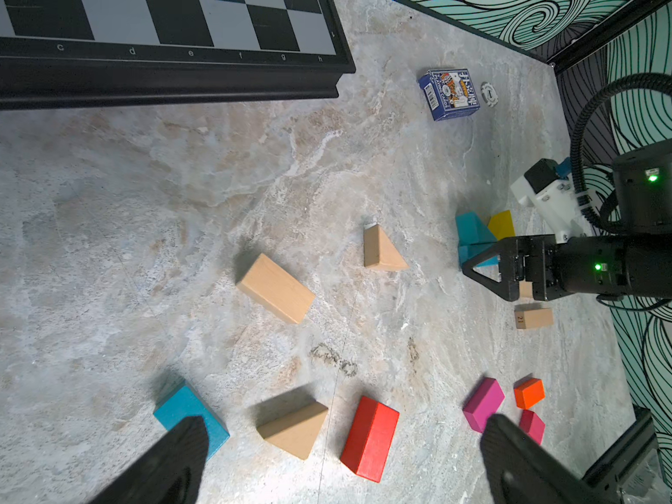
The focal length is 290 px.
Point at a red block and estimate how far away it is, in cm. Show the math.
Position in the image: (374, 421)
Opposite edges: (349, 432), (390, 445)
Size in pixels = √((390 − 349)² + (445 − 432)²) = 43 px
Actual size ≈ 3.9 cm
Depth = focal length × actual size / size in pixels = 290 × 3.9 / 43 = 26.3 cm
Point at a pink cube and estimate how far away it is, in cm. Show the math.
Position in the image: (483, 404)
Opposite edges: (470, 424), (497, 383)
Size in pixels = √((497 − 470)² + (424 − 383)²) = 49 px
Actual size ≈ 6.1 cm
Depth = focal length × actual size / size in pixels = 290 × 6.1 / 49 = 36.1 cm
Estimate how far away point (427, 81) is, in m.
0.394
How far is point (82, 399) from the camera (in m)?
0.196
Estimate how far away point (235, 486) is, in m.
0.231
